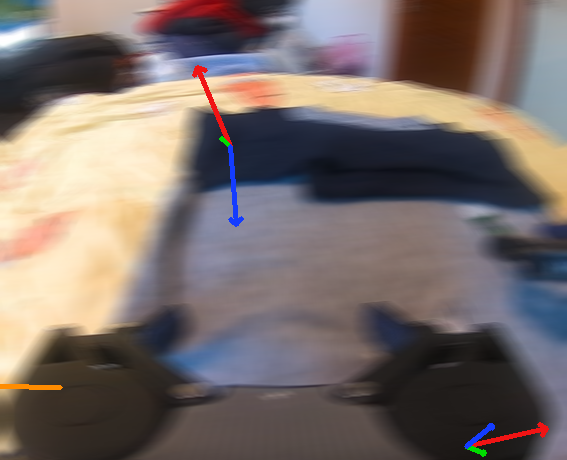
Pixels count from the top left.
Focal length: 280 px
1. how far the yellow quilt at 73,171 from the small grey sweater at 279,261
26.8 centimeters
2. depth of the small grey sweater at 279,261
16.7 centimeters
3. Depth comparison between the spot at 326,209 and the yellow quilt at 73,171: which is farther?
The yellow quilt at 73,171
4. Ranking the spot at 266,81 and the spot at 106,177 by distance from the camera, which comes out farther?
The spot at 266,81
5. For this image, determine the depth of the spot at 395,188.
21.9 centimeters
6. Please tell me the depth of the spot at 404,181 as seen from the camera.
22.5 centimeters
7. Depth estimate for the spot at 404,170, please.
23.5 centimeters
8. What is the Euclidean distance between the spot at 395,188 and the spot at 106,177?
27.4 centimeters
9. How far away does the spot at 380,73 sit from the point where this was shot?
193.8 centimeters
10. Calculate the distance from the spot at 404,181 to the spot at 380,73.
222.5 centimeters
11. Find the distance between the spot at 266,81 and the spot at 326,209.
39.3 centimeters
